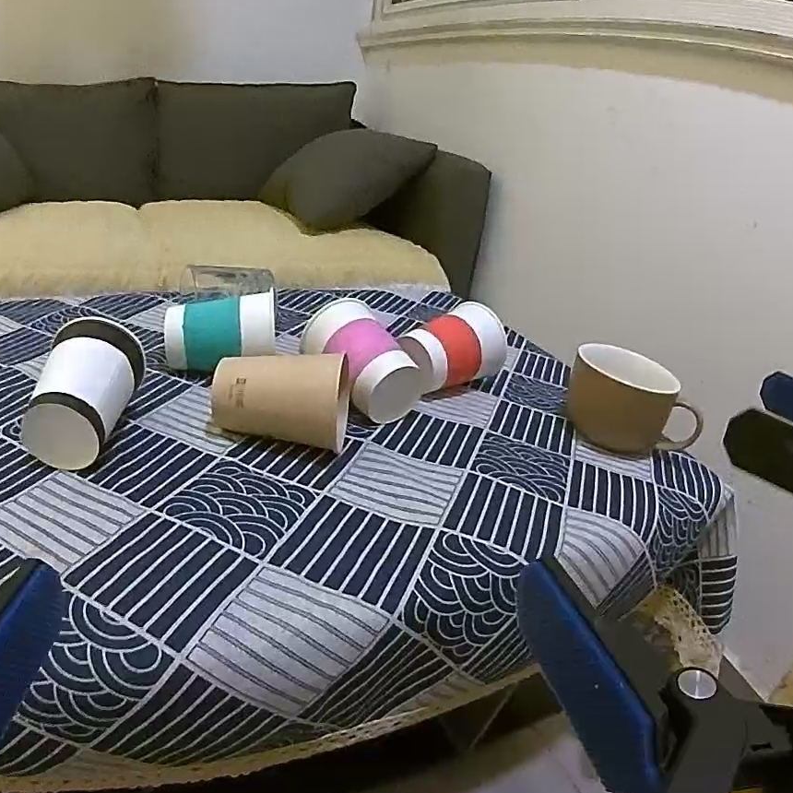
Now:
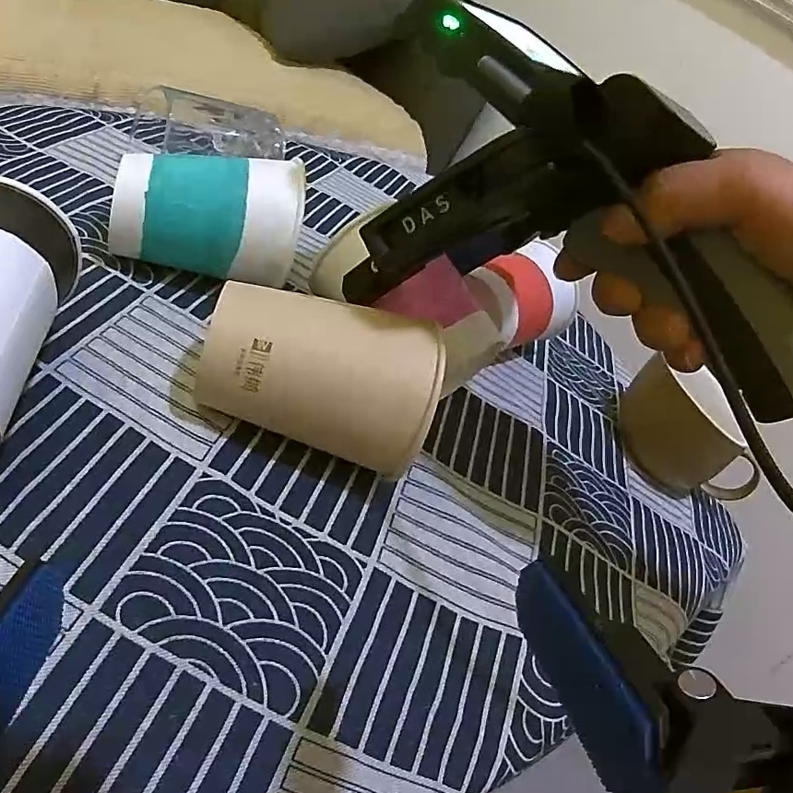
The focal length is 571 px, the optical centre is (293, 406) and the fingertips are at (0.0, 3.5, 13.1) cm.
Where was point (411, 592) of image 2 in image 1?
[350, 507]
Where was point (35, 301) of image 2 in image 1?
[122, 373]
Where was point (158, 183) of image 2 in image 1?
[189, 319]
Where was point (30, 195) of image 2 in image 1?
[113, 327]
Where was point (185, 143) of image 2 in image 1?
[207, 297]
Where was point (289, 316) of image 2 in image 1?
[256, 366]
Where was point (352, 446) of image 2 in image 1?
[309, 434]
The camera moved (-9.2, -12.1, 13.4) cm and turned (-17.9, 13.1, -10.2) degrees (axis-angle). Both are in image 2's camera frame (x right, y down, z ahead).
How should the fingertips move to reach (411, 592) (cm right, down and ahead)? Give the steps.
Same point in image 1: (350, 507)
Lens distortion: small
Corrected for the turn = (350, 507) rotated by (17.9, -13.1, 10.2) degrees = (216, 324)
Disparity in y = 324 - 592 = -268 px
Pixels from centre = 324 - 406 = -82 px
Depth = (focal length * move down - pixels from centre * move ahead) / disparity = (571 * (-12.1) - (-82) * 13.4) / (-268) = (-6909.1 - (-1098.8)) / (-268) = -5810.3 / (-268) = 21.7 cm
Right of the camera ≈ 4.7 cm
Down from the camera ≈ 7.5 cm
Offset = (right, down, depth) - fingertips = (4.7, 7.5, 21.7) - (0.0, 3.5, 13.1) = (4.7, 4.0, 8.6) cm
Is that point where the fingertips would close? no
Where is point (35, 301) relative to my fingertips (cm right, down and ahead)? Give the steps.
Same point in image 1: (122, 373)
Lens distortion: significant, but it mostly cancels in the depth
Corrected for the turn = (122, 373) rotated by (17.9, -13.1, 10.2) degrees = (-28, 120)
Disparity in y = 120 - 301 = -181 px
Pixels from centre = 120 - 406 = -286 px
Depth = (focal length * move down - pixels from centre * move ahead) / disparity = (571 * (-12.1) - (-286) * 13.4) / (-181) = (-6909.1 - (-3832.4)) / (-181) = -3076.7 / (-181) = 17.0 cm
Right of the camera ≈ -8.4 cm
Down from the camera ≈ -3.4 cm
Offset = (right, down, depth) - fingertips = (-8.4, -3.4, 17.0) - (0.0, 3.5, 13.1) = (-8.4, -6.9, 3.9) cm
Is that point where the fingertips would close? no
